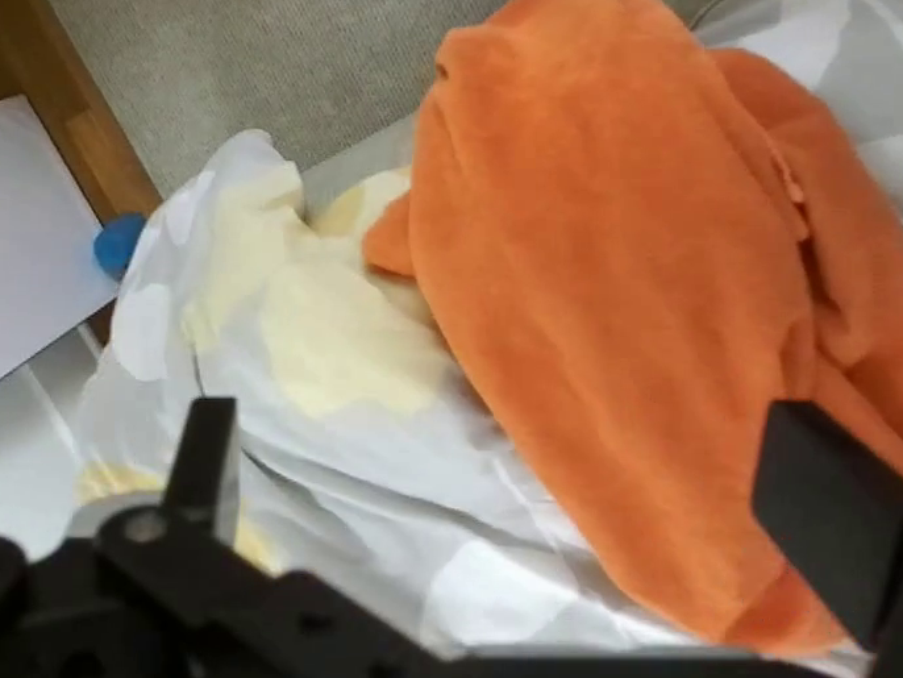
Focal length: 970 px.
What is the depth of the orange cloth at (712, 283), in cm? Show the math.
Real size: about 26.3 cm
Endpoints: (511, 438), (863, 168)
Apparent size = sqrt((863 - 511)^2 + (438 - 168)^2) = 444 px
Distance = focal length * real size / apparent size = 970 * 26.3 / 444 = 57.5 cm
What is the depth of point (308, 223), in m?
0.858
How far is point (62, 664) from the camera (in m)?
0.113
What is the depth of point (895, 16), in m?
0.571
